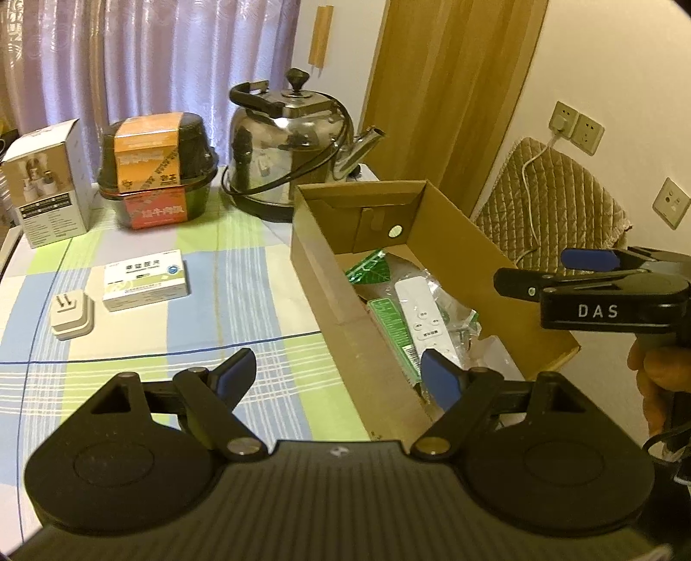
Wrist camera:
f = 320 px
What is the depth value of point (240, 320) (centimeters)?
About 39.2 cm.
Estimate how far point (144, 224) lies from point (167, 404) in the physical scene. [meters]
That's roughly 0.484 m.
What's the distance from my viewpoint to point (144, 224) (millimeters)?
463 mm or so.
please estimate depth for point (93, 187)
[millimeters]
Maybe 524 mm.
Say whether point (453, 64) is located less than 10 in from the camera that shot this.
No
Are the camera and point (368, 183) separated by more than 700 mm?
No
